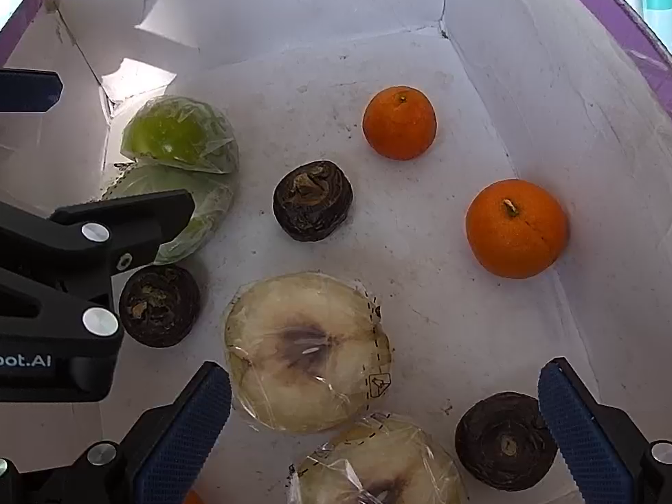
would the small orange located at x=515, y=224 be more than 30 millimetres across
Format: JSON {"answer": true}
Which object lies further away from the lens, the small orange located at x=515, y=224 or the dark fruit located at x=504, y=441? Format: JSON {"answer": "small orange"}
